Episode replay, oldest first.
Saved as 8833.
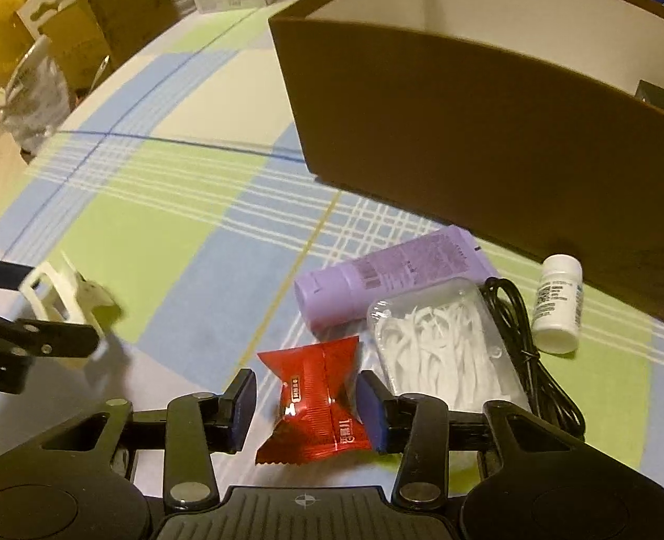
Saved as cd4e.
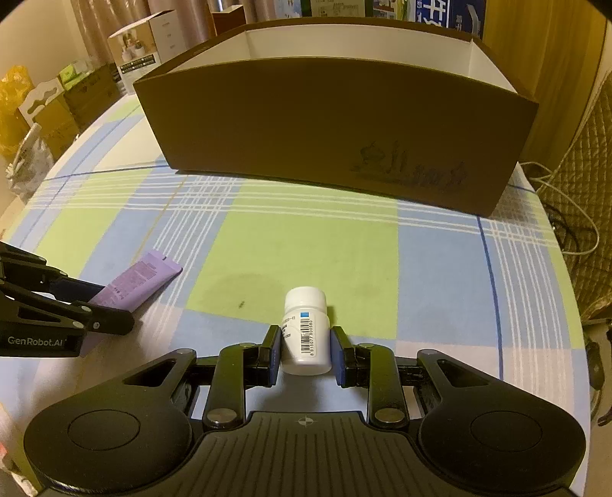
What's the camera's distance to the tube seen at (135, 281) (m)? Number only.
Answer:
0.196
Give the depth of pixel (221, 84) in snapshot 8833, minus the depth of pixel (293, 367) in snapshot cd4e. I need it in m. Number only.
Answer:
0.245
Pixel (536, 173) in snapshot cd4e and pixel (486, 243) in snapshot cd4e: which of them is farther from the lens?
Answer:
pixel (536, 173) in snapshot cd4e
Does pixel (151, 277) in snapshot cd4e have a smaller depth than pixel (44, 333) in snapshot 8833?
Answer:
No.
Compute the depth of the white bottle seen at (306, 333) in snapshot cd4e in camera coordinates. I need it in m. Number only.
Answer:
0.132
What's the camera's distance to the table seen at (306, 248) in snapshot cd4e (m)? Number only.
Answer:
0.214
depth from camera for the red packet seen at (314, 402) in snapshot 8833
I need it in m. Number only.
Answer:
0.130
